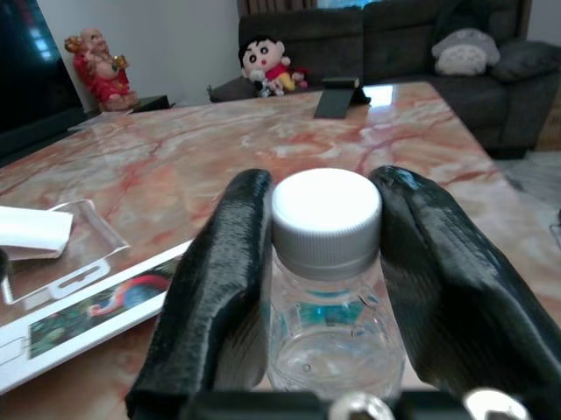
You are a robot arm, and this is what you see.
The distance from the surface at (x=544, y=272) to the surface at (x=160, y=164) is 52.9 centimeters.
Of the two, the surface at (x=74, y=326) and the surface at (x=514, y=248), the one nearest the camera is the surface at (x=74, y=326).
The depth of the surface at (x=160, y=164) is 59.6 centimeters.
The surface at (x=307, y=142) lies at roughly 57.6 centimeters from the camera.
The depth of the surface at (x=71, y=195) is 53.7 centimeters.
The depth of the surface at (x=544, y=272) is 26.2 centimeters.
Along the camera's viewing axis, the surface at (x=362, y=245) is 8.2 centimeters out.
